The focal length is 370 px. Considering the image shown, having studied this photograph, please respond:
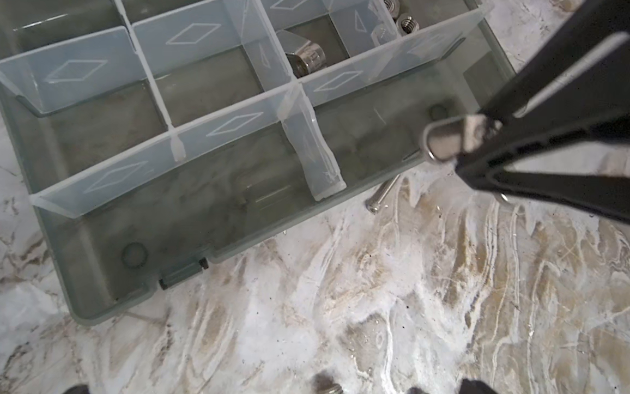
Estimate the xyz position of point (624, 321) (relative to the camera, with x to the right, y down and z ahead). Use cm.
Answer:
(22.8, 8.7, 29.8)

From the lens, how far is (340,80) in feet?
0.783

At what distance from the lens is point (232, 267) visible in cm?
23.6

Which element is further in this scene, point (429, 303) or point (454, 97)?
point (454, 97)

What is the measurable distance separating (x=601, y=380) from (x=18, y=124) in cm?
40.9

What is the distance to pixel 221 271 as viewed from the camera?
23.3 centimetres

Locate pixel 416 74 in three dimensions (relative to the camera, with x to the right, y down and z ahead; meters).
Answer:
(0.078, -0.089, 0.300)

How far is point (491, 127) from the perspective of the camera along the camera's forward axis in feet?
0.520

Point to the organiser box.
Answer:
[78,262]

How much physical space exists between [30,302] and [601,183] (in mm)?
279

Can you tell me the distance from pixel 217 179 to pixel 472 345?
0.668 ft

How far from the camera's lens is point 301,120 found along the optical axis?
216 mm

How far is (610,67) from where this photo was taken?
0.100 m

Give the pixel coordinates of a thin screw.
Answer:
(382, 194)

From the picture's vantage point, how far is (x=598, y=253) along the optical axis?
306 mm

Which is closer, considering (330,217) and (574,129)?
(574,129)

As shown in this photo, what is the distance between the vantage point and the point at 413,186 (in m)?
0.279

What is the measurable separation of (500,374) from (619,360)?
9.8 cm

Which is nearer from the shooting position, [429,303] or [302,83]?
[302,83]
